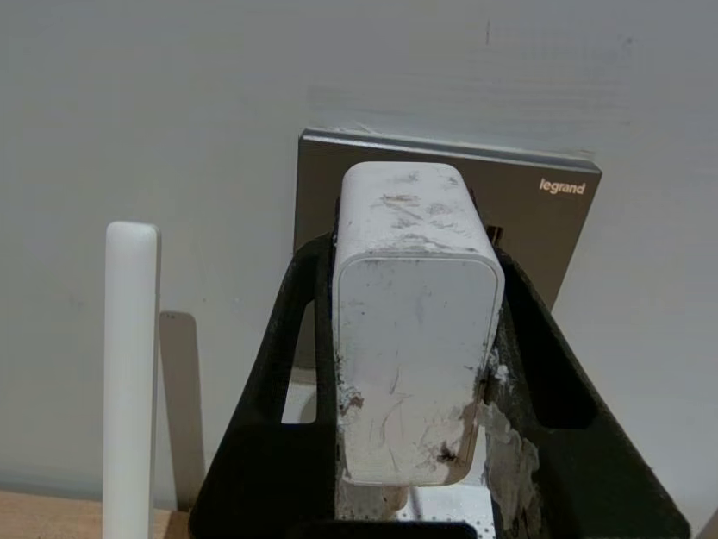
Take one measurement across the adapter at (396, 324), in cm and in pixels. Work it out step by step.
Physical span ≈ 3.0 cm
Endpoints: (332, 324), (498, 324)
Span in pixels = 498 - 332 = 166 px
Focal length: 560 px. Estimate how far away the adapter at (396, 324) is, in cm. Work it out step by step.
Depth = focal length · physical span / span in pixels = 560 · 3.0 / 166 = 10.1 cm
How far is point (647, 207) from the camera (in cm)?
19.2
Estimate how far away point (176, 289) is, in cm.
21.3
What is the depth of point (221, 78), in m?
0.169
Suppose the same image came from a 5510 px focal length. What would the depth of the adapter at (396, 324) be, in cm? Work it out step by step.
Depth = focal length · physical span / span in pixels = 5510 · 3.0 / 166 = 99.6 cm
